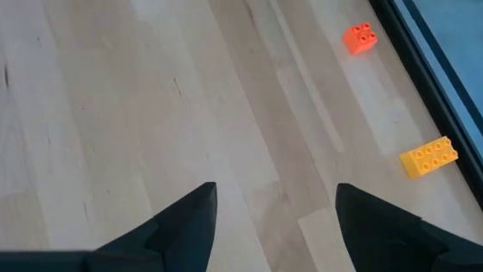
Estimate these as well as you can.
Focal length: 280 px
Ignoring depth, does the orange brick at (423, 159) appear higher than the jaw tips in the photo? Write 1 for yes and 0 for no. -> 1.
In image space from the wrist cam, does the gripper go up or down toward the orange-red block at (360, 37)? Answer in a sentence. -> Shift up.
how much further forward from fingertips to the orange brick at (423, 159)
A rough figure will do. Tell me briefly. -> 23 cm more.
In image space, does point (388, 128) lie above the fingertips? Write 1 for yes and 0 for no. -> 1.
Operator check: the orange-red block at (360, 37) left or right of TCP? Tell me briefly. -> Should be right.
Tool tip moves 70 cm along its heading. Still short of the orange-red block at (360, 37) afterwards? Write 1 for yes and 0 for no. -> 0
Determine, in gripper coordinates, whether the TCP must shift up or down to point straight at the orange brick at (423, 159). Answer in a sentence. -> Move the gripper down.
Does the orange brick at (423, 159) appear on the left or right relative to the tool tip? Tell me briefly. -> Hmm, right.
